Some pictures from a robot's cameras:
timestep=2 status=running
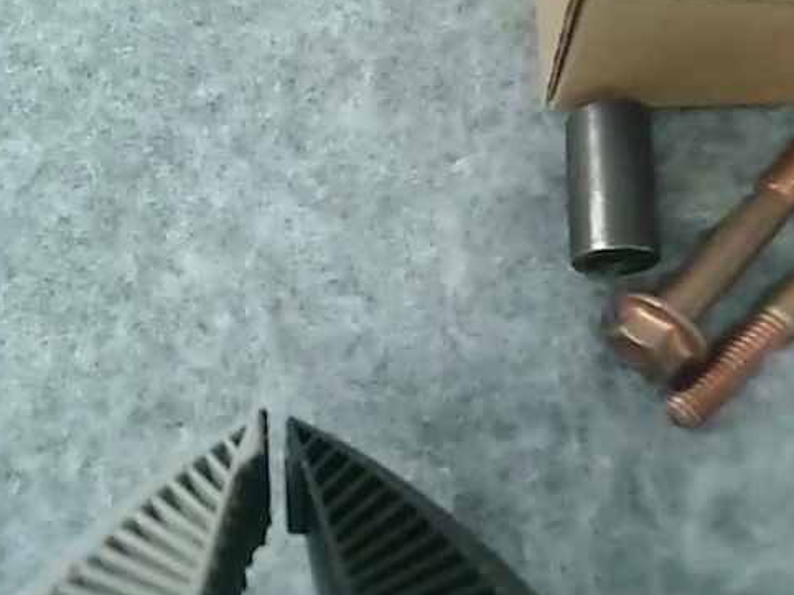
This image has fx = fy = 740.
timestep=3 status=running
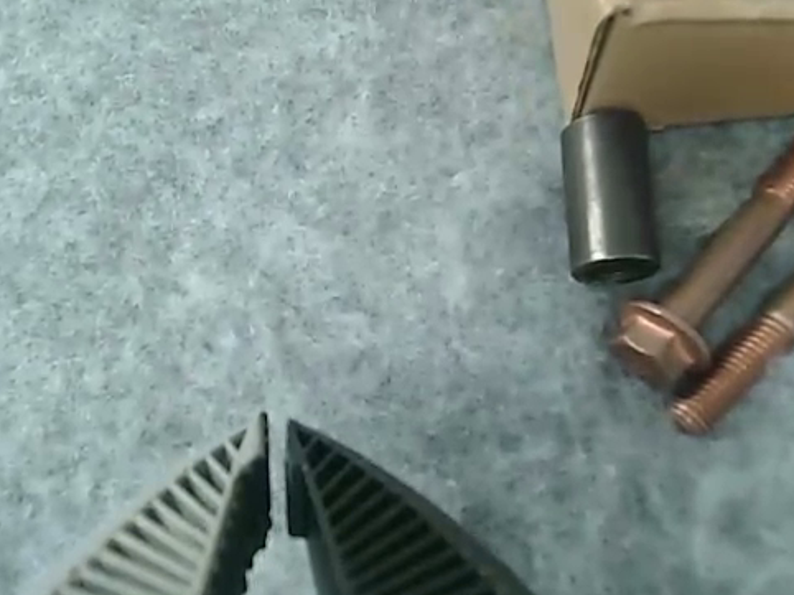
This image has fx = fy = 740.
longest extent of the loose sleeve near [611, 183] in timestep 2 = 3.6 cm
